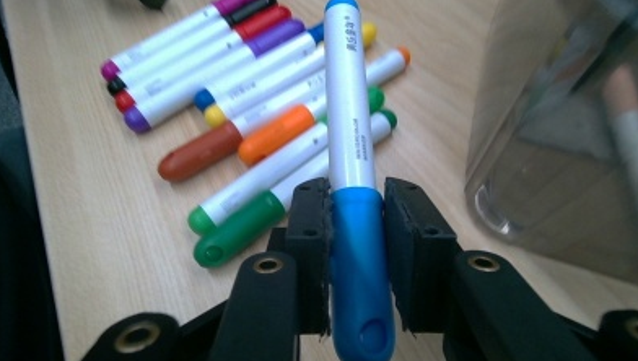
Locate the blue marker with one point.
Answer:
[350, 166]

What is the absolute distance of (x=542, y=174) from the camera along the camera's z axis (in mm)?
130

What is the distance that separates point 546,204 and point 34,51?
12.83 inches

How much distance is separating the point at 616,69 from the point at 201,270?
0.172 metres

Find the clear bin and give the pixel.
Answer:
[576,126]

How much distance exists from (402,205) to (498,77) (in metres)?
0.168

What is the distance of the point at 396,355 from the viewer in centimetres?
15.4

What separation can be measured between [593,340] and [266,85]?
198 millimetres

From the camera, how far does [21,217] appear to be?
24.7 centimetres

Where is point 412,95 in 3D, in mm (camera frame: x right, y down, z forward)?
(62, -57, 235)

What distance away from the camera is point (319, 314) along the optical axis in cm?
7.4

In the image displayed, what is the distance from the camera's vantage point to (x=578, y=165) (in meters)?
0.114

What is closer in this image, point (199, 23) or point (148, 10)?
point (199, 23)

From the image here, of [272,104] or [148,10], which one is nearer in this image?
[272,104]

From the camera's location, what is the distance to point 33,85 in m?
0.233

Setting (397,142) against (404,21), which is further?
(404,21)

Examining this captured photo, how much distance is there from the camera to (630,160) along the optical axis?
3.82 inches

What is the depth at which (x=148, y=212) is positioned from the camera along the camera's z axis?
0.188 m

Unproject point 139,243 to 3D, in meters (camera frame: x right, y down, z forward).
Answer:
(-0.091, 0.032, 0.180)
